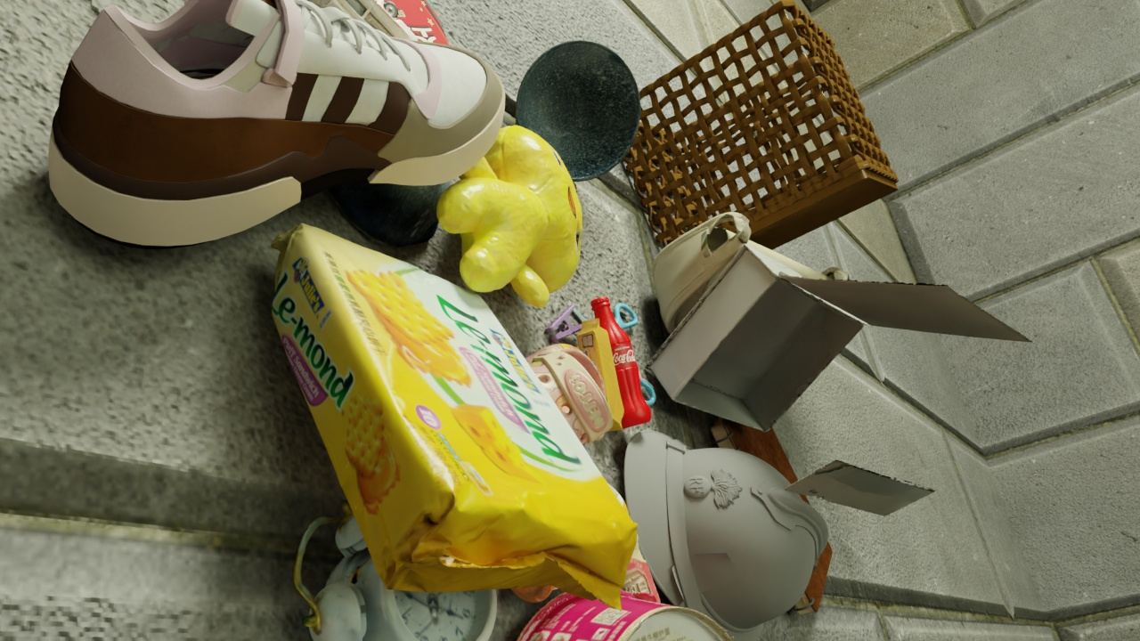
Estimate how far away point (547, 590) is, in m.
0.529
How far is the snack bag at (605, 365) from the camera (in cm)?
71.0
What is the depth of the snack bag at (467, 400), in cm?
45.4
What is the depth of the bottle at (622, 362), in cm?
73.4
